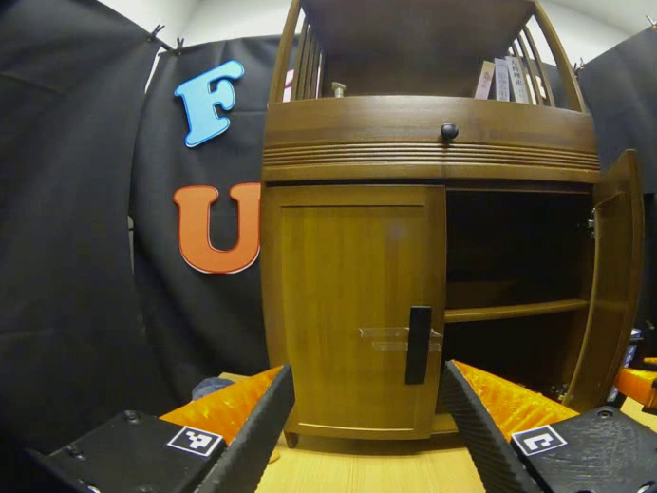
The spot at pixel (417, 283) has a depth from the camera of 42.0 centimeters.
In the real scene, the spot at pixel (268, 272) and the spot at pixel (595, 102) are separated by 133.9 centimeters, point to point.
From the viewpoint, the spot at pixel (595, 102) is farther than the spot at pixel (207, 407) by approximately 61.1 centimeters.
